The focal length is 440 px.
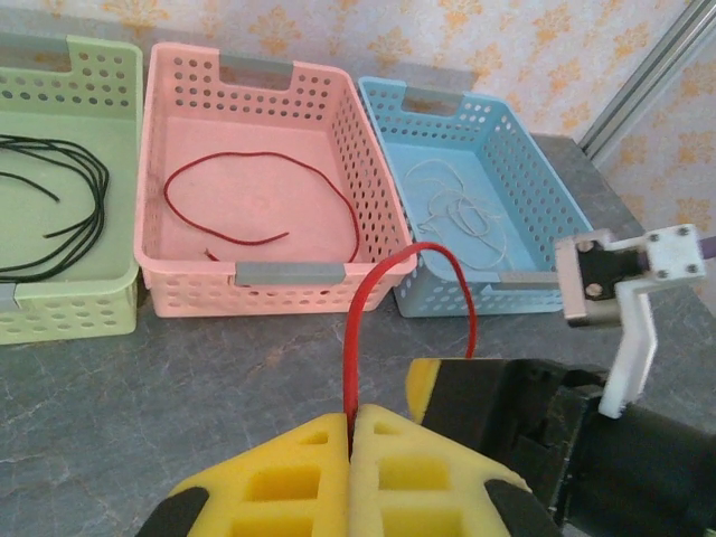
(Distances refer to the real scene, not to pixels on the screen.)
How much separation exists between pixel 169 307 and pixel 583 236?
286mm

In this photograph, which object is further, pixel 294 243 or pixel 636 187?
pixel 636 187

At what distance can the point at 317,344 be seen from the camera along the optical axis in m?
0.38

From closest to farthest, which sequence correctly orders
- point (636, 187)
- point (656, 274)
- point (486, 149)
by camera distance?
point (656, 274) < point (486, 149) < point (636, 187)

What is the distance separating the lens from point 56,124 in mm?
446

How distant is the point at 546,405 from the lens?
0.18 m

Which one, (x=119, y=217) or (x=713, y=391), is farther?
(x=713, y=391)

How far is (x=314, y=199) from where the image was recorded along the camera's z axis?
0.48 meters

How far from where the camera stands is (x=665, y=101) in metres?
0.66

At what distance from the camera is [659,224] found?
0.68m

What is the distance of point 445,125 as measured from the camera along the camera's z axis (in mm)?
582

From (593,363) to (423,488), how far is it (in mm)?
453

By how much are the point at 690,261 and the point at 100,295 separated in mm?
301

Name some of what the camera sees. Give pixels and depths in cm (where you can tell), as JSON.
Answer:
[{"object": "red strand", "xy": [269, 153]}, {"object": "blue basket", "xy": [448, 299], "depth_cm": 39.5}, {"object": "perforated green basket", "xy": [67, 302], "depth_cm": 28.3}, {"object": "pink basket", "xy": [201, 291], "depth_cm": 32.7}]

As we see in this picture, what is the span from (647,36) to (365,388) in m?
0.65

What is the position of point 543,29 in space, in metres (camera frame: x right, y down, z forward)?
(0.252, -0.317, 0.577)

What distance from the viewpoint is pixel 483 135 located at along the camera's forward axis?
60.1cm

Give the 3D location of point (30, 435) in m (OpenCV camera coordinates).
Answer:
(-0.210, 0.108, 0.284)
